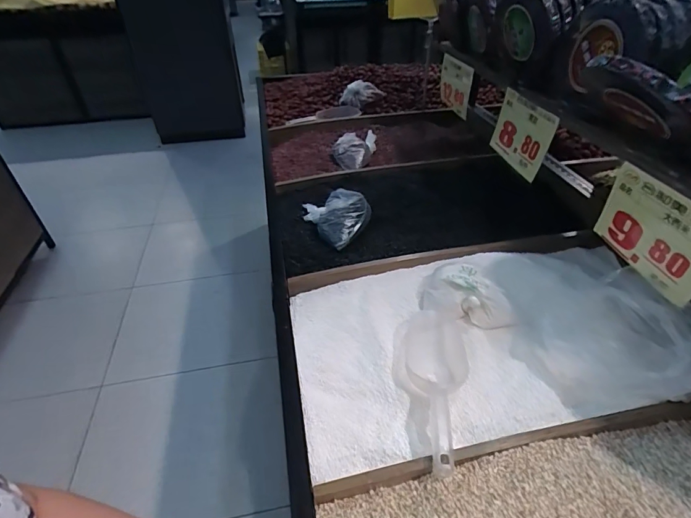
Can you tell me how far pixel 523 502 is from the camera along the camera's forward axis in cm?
47.8

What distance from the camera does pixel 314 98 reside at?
5.577ft

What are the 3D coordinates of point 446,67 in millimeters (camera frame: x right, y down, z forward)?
(335, -635, 1292)

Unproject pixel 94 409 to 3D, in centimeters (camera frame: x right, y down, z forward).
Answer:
(-108.3, 64.9, 167.8)

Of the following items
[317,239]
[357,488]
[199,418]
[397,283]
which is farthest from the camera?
[199,418]

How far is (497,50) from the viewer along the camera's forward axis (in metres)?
1.041

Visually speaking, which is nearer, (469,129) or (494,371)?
(494,371)

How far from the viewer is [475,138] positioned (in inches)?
55.49

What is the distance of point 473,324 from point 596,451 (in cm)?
26.2

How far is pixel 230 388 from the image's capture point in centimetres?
173.7

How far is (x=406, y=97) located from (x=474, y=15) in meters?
0.606

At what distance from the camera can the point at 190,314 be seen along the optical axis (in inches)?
83.47

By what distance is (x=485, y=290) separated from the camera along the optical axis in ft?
2.374

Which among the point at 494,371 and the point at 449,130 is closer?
the point at 494,371

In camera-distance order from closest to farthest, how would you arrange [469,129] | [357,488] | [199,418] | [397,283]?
1. [357,488]
2. [397,283]
3. [469,129]
4. [199,418]

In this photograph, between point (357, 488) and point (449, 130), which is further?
point (449, 130)

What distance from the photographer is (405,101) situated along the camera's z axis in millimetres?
1678

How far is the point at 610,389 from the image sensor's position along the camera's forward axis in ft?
1.859

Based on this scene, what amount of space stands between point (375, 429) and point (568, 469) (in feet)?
0.852

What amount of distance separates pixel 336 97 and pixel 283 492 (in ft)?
5.211

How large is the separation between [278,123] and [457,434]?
1345 mm

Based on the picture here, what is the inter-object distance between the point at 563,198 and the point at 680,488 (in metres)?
0.719

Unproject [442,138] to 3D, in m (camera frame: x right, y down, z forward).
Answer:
(0.352, -0.440, 1.419)
